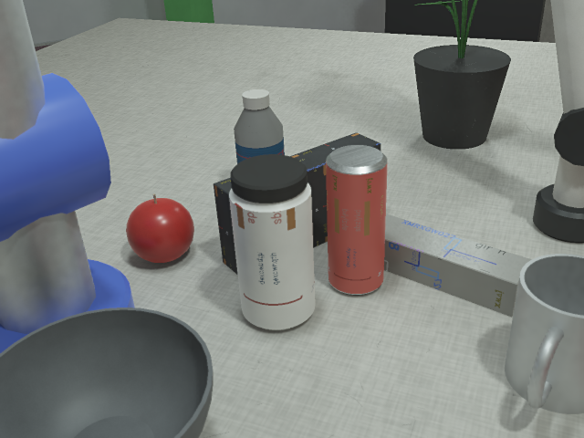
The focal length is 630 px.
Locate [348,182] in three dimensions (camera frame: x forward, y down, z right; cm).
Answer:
(53.1, -3.0, 4.7)

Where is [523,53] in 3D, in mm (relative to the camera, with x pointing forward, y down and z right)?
(1213, -317, 443)

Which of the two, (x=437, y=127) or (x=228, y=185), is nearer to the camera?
(x=228, y=185)

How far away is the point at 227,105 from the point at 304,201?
0.583 metres

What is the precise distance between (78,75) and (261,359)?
89.2cm

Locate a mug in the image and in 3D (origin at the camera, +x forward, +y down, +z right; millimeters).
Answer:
[556,331], at (424, 76, 177)

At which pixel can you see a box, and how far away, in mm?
[453, 264], 572 mm

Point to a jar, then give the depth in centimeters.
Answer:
(273, 240), 50.3 centimeters

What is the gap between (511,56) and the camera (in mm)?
1202

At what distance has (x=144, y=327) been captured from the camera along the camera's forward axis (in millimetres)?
486

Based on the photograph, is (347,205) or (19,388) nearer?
(19,388)

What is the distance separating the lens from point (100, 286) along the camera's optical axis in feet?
1.864

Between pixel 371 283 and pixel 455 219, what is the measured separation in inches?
6.70

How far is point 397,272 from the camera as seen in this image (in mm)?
618

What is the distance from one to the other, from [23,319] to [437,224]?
428mm

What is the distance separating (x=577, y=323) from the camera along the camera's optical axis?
0.422 m

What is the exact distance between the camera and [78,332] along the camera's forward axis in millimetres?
483

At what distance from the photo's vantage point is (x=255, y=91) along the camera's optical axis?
2.322ft

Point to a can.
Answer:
(356, 218)

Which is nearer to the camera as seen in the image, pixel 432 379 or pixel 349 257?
pixel 432 379

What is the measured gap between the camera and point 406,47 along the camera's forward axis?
1.281 metres
